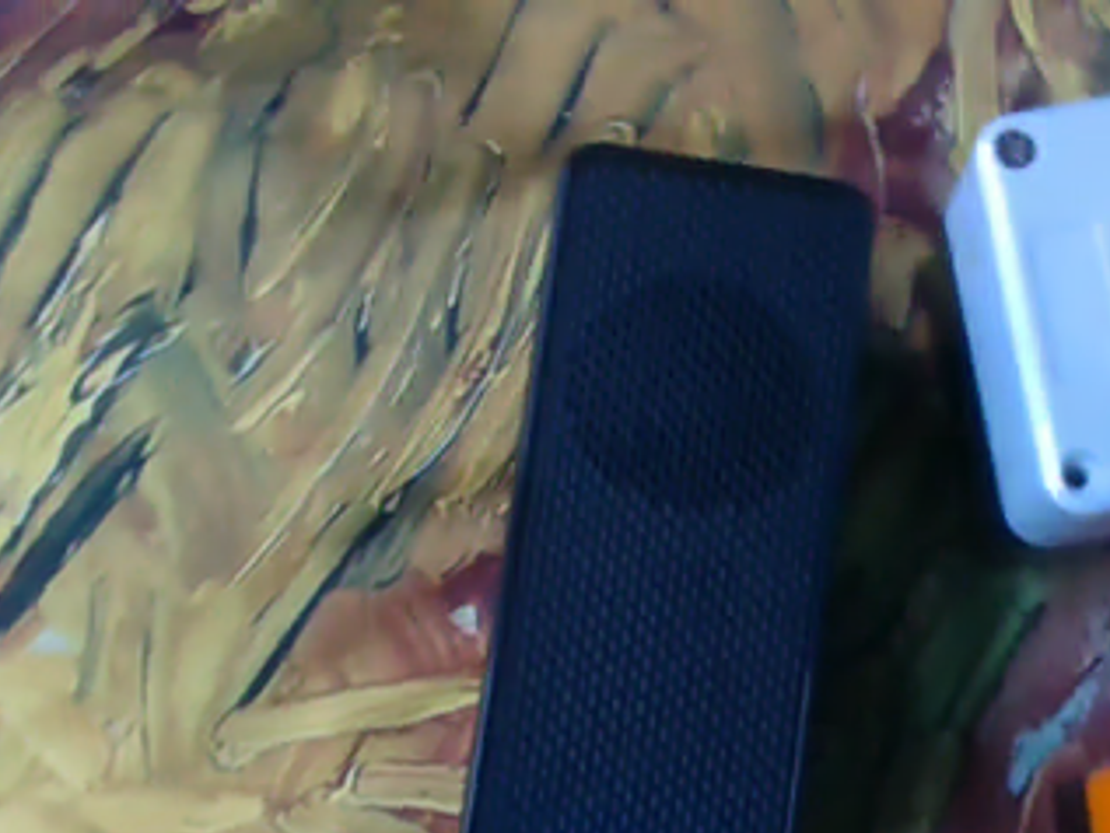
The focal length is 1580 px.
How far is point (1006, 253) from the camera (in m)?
0.27
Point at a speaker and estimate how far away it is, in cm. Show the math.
Position in the image: (632, 810)
Endpoints: (497, 619), (812, 668)
Size in the image = √((812 − 497)² + (668 − 619)²) = 319 px
Actual size ≈ 5.6 cm
Depth = focal length × actual size / size in the image = 1580 × 5.6 / 319 = 27.7 cm
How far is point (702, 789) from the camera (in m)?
0.27
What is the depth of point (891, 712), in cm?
32.7
